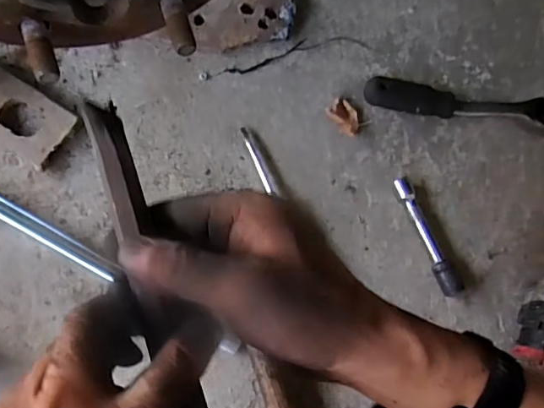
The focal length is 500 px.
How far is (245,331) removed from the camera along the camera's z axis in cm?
20.7

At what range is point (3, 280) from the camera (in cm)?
53.3

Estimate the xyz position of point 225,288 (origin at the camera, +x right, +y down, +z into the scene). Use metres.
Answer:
(-0.020, 0.036, 0.204)

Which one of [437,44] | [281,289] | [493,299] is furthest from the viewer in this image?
[437,44]

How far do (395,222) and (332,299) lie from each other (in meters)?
0.402

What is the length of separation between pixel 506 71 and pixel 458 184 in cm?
16.4

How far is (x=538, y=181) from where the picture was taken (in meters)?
0.622

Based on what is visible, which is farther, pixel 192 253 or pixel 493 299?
pixel 493 299

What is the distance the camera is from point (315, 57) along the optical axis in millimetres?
642

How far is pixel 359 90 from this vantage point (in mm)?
630

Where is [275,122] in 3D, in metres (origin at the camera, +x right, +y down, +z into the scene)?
(0.004, -0.093, 0.612)

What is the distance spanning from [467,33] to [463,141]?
0.141 m

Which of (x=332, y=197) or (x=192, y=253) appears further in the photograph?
(x=332, y=197)

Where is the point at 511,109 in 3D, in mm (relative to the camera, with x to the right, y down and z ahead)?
(287, -108, 629)

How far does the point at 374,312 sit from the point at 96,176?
1.423ft

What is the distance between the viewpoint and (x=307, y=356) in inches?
8.33

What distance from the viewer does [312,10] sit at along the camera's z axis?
657 millimetres

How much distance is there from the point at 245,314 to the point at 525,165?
543mm

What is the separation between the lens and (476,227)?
1.979ft

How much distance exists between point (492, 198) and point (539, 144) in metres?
0.090

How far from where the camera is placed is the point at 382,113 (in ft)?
2.071

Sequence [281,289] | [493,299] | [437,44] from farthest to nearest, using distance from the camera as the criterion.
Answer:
[437,44]
[493,299]
[281,289]

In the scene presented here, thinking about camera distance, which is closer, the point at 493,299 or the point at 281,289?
the point at 281,289
